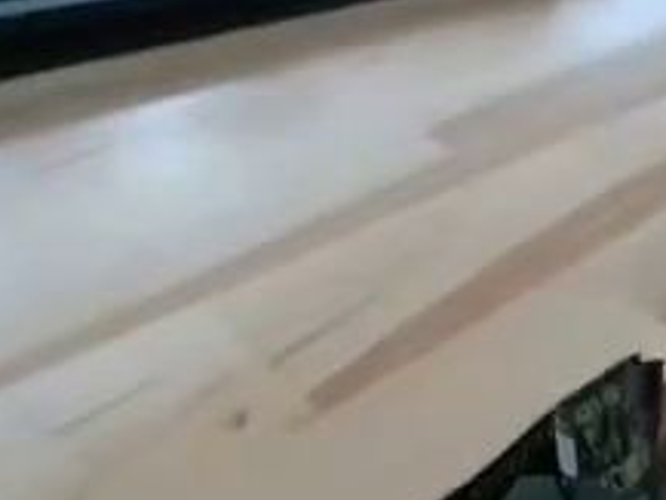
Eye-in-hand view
More than 13 centimetres between the camera and the surface at 253,182?
1: No
2: Yes
2
Which sits closer to the camera, the surface at 296,179 or the surface at 593,75, in this frame?
1: the surface at 296,179
2: the surface at 593,75
1
Who is nearer to the camera, the surface at 151,7 or the surface at 437,262?
1: the surface at 437,262
2: the surface at 151,7
1
What's the camera's distance to the surface at 474,234?
1: 10.4 centimetres
2: 29.6 centimetres
3: 20.9 centimetres
4: 14.8 centimetres
2
Please tell me the depth of the surface at 553,154 as seen from the camera.
1: 16.8 centimetres
2: 24.0 centimetres
3: 34.4 centimetres
3
